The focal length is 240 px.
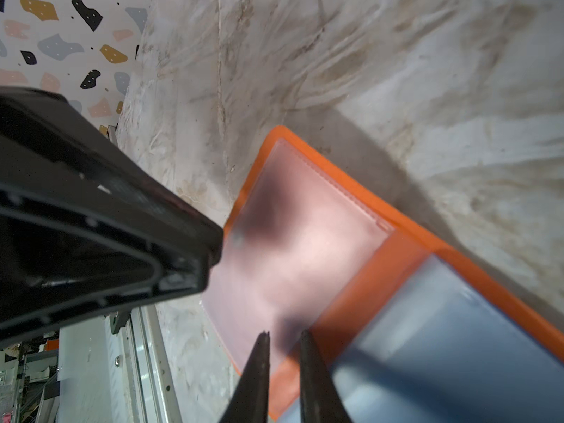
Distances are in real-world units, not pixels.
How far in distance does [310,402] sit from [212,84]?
212 millimetres

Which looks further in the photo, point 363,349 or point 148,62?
point 148,62

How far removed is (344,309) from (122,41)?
59.0cm

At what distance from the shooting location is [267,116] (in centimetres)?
14.5

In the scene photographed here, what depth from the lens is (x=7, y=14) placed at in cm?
37.0

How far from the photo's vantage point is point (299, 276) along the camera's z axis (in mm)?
93

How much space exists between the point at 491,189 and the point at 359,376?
0.225 ft

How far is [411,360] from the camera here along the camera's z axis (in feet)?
0.23

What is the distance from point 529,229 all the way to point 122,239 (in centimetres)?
11.1

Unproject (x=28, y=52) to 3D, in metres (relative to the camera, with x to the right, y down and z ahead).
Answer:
(-0.424, -0.249, 0.401)

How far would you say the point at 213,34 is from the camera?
210 millimetres

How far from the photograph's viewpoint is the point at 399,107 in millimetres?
90

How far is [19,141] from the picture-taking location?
0.251 feet

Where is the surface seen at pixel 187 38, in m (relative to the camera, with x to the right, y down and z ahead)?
(-0.101, -0.173, 0.253)

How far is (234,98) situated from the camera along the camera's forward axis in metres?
0.17

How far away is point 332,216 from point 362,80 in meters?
0.06

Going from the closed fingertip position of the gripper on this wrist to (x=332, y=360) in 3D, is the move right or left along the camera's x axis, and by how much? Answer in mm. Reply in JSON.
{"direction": "right", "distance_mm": 18}

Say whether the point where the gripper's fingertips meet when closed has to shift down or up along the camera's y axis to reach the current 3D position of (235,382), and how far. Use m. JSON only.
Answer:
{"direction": "down", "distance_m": 0.042}

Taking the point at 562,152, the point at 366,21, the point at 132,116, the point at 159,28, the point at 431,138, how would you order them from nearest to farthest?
the point at 562,152 < the point at 431,138 < the point at 366,21 < the point at 159,28 < the point at 132,116

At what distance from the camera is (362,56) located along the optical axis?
10.4 cm

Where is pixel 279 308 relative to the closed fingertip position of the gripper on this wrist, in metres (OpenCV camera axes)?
(-0.001, -0.012, 0.005)

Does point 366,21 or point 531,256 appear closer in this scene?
point 531,256

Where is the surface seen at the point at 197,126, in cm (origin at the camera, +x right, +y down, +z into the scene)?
(-7.5, -7.1, 21.1)

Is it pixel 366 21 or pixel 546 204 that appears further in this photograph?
pixel 366 21

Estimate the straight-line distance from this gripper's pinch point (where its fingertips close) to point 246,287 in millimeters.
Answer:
28

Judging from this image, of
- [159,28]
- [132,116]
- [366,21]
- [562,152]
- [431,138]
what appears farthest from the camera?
[132,116]
